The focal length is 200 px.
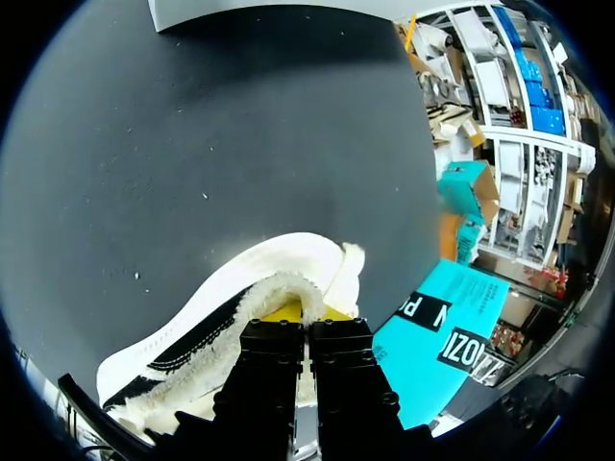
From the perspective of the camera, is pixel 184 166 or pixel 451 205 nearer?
pixel 184 166

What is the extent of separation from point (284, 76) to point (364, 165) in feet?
0.34

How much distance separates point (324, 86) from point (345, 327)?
0.17m

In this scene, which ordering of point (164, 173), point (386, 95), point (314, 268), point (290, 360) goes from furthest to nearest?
point (386, 95) → point (314, 268) → point (164, 173) → point (290, 360)

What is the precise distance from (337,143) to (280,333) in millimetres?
144

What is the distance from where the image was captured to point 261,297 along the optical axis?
0.411ft

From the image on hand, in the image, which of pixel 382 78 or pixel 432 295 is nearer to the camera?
pixel 382 78

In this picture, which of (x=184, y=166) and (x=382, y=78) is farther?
(x=382, y=78)

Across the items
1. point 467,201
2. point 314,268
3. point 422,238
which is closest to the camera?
point 314,268

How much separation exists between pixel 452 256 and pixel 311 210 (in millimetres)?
1420

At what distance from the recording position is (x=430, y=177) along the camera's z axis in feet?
0.81

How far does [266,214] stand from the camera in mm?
139

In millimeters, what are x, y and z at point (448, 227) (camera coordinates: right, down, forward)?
(987, -8, 1191)

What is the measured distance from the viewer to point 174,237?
10.9cm

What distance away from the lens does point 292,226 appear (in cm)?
15.2

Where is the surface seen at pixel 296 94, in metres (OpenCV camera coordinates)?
(-0.009, -0.100, 0.128)

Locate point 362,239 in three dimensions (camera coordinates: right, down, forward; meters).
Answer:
(0.053, 0.011, 0.196)

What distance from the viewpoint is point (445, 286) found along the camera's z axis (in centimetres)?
27.4

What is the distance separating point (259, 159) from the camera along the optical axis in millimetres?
128

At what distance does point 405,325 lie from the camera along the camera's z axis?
0.25 meters

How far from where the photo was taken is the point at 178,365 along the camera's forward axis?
10.6cm

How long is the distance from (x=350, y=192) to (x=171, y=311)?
0.576 feet

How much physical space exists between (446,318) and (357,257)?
0.19 metres
